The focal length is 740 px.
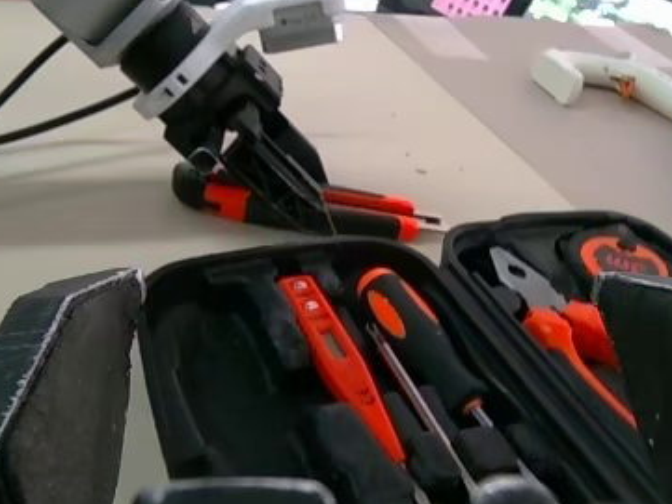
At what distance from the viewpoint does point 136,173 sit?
1.411 ft

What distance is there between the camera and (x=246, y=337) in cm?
31.4

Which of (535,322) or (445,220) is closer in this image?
(535,322)

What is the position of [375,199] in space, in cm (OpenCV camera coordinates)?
(2.2, -2.9, 41.1)

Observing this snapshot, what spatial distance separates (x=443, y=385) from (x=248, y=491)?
0.250 metres

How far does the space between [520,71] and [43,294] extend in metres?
0.694

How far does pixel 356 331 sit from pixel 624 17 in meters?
0.870

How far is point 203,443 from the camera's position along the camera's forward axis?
24.8cm

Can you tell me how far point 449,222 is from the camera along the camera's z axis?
0.452m

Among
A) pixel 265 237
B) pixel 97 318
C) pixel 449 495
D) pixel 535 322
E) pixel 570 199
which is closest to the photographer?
pixel 97 318

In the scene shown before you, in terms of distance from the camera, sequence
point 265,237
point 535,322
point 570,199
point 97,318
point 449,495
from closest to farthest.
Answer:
point 97,318
point 449,495
point 535,322
point 265,237
point 570,199

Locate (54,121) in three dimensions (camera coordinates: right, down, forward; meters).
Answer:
(-0.173, -0.080, 0.449)

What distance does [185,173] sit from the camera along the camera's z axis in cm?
39.1

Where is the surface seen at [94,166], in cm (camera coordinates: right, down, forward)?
(-14.2, -5.0, 43.0)

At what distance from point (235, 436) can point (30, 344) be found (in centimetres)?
21.1

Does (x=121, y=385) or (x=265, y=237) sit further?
(x=265, y=237)

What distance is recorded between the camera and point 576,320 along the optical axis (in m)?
0.329

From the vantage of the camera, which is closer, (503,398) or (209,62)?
(503,398)

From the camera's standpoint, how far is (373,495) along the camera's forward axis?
24.4 centimetres

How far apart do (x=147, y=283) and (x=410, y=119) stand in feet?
1.086

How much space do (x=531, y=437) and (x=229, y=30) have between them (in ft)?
0.760

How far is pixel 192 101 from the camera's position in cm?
36.3

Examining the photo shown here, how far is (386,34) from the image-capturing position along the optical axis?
747mm
